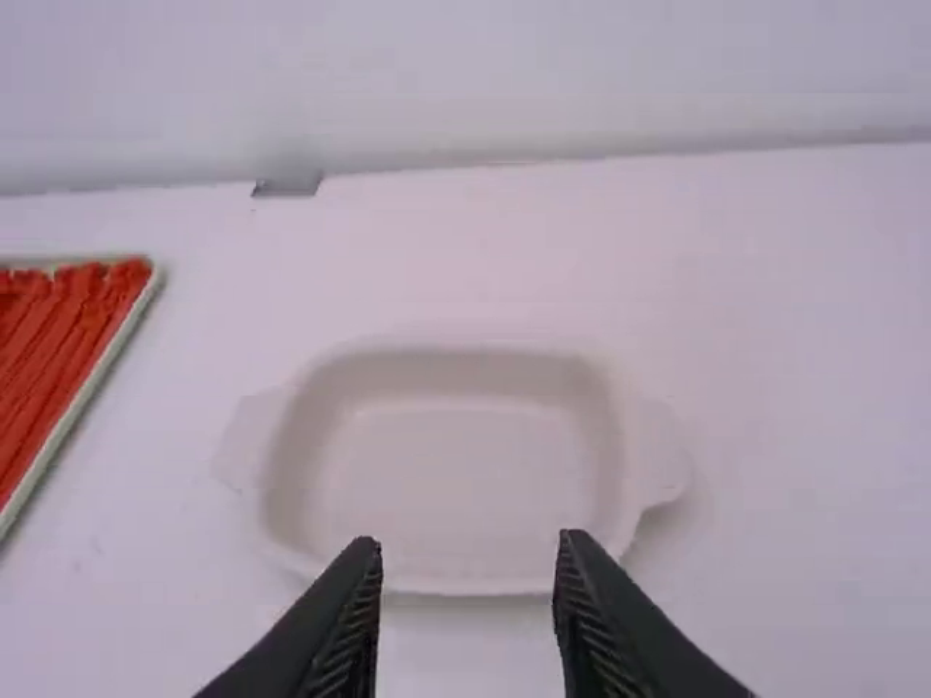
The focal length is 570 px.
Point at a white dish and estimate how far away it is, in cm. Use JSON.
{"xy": [460, 451], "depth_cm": 33.0}
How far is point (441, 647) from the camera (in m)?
0.264
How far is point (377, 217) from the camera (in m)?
0.494
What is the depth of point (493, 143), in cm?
53.1
